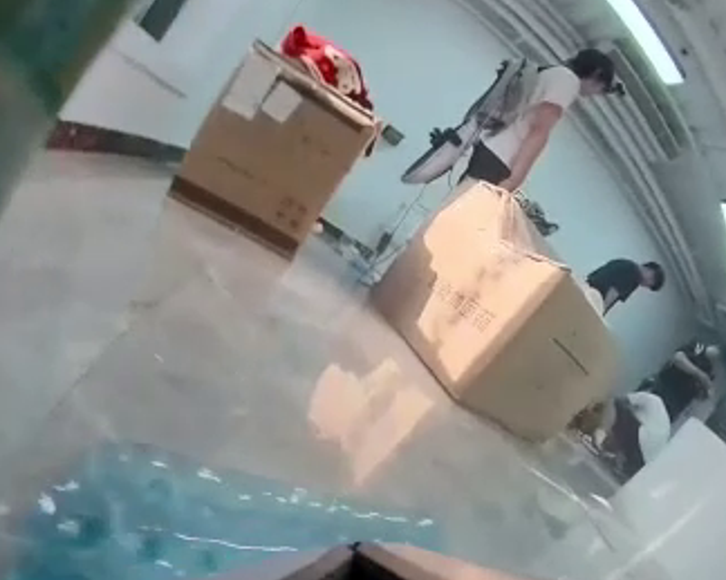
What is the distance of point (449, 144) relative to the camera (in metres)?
1.54

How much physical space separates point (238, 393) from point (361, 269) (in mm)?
1690

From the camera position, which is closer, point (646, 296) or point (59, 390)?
point (59, 390)

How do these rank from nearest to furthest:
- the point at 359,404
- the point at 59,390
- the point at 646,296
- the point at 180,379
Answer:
the point at 59,390 → the point at 180,379 → the point at 359,404 → the point at 646,296

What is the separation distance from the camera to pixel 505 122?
146.3 centimetres

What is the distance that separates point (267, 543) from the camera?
0.20 m

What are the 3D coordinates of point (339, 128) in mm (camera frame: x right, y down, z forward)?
(-67, -497, 1043)

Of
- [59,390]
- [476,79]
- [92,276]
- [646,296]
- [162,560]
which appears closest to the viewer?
[162,560]

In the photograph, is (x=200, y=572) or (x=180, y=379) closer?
(x=200, y=572)

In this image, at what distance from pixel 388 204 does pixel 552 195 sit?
1.68 metres

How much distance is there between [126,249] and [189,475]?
1.450ft

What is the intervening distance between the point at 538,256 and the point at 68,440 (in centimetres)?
102.4

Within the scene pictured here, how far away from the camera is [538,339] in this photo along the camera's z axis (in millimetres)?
865

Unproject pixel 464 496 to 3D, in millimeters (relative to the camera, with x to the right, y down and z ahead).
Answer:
(165, 310, 447)

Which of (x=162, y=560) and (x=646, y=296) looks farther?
(x=646, y=296)

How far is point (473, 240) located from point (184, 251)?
88.2cm

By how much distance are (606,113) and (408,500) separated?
377.5cm

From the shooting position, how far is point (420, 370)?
0.92 metres

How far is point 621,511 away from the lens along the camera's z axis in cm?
107.8

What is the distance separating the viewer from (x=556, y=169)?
3.18m

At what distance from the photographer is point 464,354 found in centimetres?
91.6

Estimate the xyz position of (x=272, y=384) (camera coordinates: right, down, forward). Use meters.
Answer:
(-0.118, 0.118, 0.414)

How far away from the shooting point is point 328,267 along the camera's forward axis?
4.800 feet
